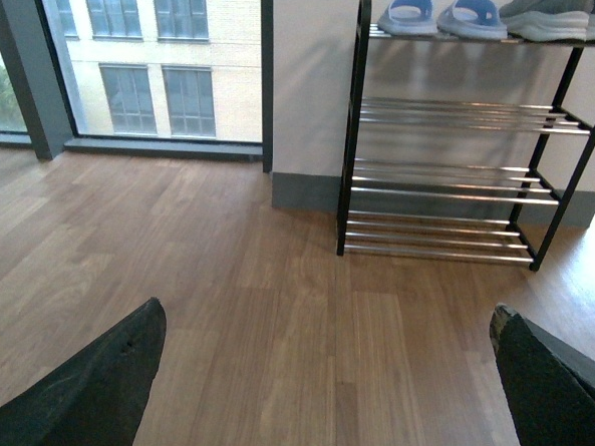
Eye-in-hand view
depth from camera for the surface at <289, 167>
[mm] 1136 mm
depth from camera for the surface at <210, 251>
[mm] 980 mm
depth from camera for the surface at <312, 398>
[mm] 643 mm
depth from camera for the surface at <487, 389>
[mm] 664 mm
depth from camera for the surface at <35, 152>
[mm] 1527 mm
